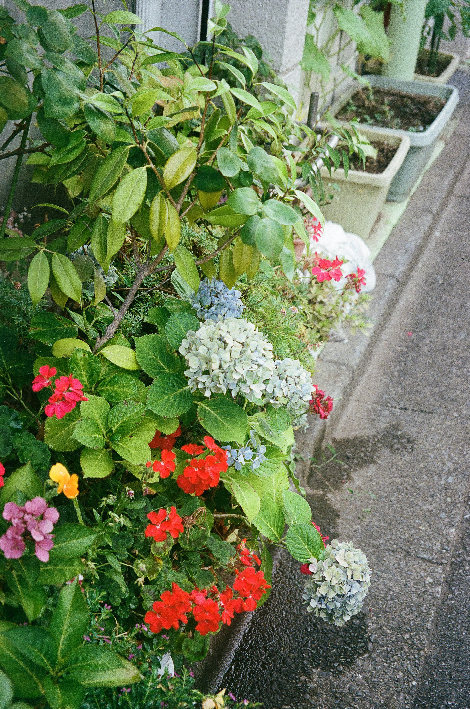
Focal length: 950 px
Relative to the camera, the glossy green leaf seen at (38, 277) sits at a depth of 1.38 metres.
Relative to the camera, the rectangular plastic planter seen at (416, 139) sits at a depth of 2.86 metres.
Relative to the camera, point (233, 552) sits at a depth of 1.43 metres.
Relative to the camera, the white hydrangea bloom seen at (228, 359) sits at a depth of 1.37 metres.
